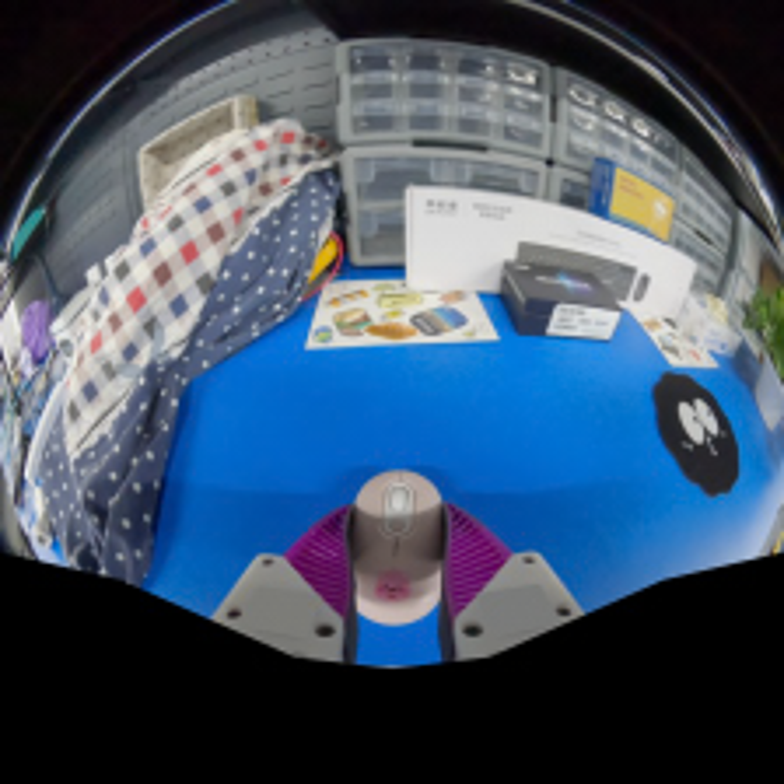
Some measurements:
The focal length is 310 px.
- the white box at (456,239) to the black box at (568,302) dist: 15.5 cm
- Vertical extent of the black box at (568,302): 5.5 cm
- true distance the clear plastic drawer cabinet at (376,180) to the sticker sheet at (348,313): 19.0 cm
